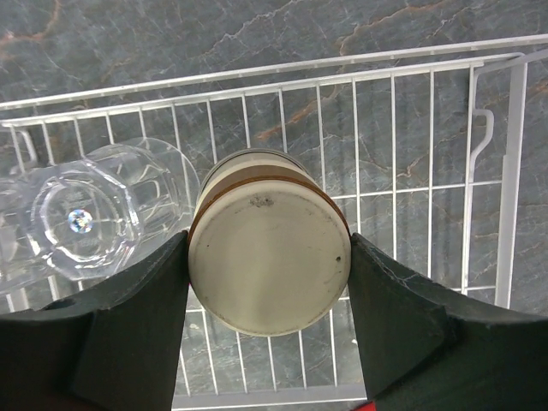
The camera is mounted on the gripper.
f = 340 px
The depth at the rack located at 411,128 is 283 mm.
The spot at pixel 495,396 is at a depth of 54 mm.
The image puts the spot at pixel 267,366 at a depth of 341 mm.
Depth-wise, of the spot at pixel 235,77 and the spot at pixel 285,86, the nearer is the spot at pixel 285,86.
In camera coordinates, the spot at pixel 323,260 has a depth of 130 mm.
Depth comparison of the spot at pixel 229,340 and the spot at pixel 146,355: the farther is the spot at pixel 229,340.
